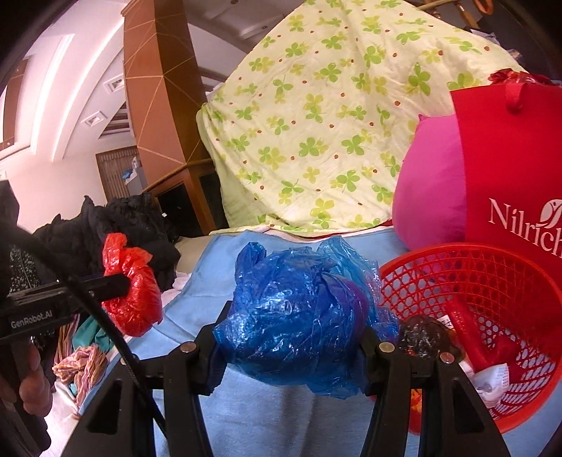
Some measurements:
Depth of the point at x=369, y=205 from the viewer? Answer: ~76.8 centimeters
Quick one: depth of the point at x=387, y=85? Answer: ~49.8 centimeters
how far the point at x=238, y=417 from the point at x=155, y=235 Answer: ~85.0 centimeters
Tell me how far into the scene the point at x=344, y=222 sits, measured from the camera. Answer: ~78.8 centimeters
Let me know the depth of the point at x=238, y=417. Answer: ~22.4 centimeters
